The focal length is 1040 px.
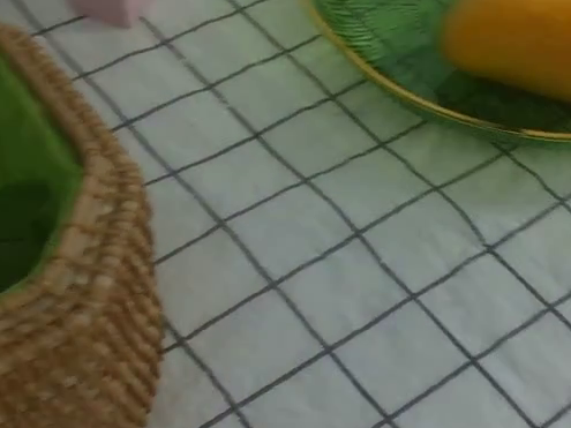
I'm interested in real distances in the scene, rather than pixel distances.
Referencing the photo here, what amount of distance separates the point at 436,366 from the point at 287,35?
221 millimetres

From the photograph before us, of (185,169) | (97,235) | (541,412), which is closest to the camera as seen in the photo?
(97,235)

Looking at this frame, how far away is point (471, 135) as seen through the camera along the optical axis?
531 mm

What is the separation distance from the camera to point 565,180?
517 mm

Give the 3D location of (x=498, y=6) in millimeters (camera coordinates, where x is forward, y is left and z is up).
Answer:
(500, -103, 101)

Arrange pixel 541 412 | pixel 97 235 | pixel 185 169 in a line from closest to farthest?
1. pixel 97 235
2. pixel 541 412
3. pixel 185 169

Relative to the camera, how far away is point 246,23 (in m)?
0.58

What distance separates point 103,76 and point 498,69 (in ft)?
0.67

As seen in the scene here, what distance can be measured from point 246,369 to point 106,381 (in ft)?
0.31

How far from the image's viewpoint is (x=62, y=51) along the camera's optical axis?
562 mm

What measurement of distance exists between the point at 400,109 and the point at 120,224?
0.778 ft

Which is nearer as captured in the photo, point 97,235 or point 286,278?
point 97,235

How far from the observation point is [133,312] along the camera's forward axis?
368mm

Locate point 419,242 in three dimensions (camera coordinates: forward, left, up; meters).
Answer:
(0.489, -0.063, -0.014)

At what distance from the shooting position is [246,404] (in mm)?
431

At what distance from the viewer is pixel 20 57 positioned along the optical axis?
377 mm

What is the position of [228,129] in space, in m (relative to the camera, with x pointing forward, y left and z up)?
(0.531, 0.028, 0.043)

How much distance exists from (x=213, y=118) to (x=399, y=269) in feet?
0.42

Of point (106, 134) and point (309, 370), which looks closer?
point (106, 134)

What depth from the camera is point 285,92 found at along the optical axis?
54.9 centimetres

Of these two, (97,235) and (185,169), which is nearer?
(97,235)

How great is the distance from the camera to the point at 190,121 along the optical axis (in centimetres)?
53.3

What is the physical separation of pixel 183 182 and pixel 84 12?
0.13m
